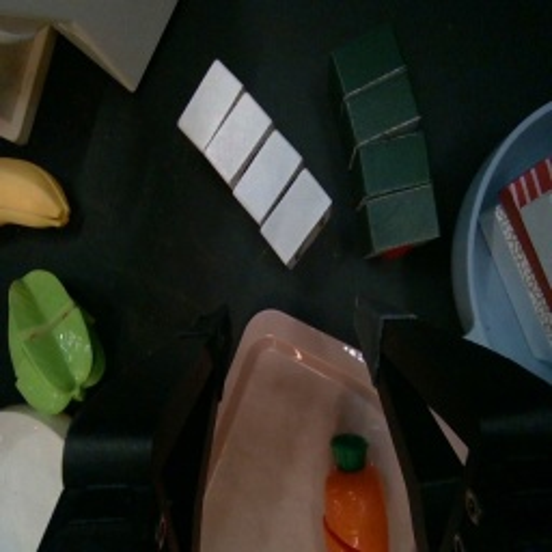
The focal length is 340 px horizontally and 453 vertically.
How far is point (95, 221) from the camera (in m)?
0.236
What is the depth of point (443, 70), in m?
0.209
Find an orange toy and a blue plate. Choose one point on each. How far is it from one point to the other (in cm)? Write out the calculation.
Orange toy: at (346, 492), depth ≈ 18.1 cm
Blue plate: at (494, 320), depth ≈ 19.6 cm
Difference across the image ≈ 11.3 cm
Depth difference = 19.6 - 18.1 = 1.5 cm
Straight-line distance = sqrt(difference across the image^2 + depth difference^2) = sqrt(11.3^2 + 1.5^2) = 11.4 cm
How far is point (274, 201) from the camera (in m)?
0.184
